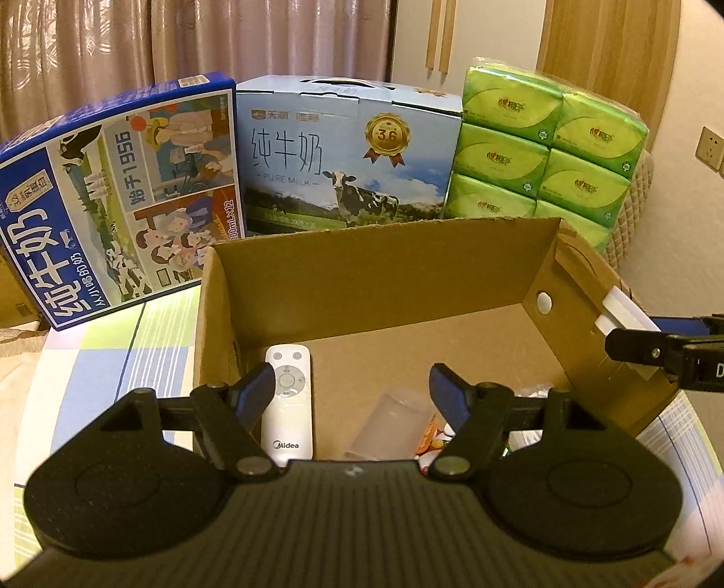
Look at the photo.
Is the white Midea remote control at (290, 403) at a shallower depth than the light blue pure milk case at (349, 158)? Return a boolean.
True
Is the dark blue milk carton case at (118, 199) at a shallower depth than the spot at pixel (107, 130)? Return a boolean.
False
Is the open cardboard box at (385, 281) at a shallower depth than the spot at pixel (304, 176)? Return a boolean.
True
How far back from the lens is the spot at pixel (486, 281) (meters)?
0.33m.
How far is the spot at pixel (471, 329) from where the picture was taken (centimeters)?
35cm.
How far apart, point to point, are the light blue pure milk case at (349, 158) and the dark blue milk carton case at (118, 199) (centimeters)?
24cm.
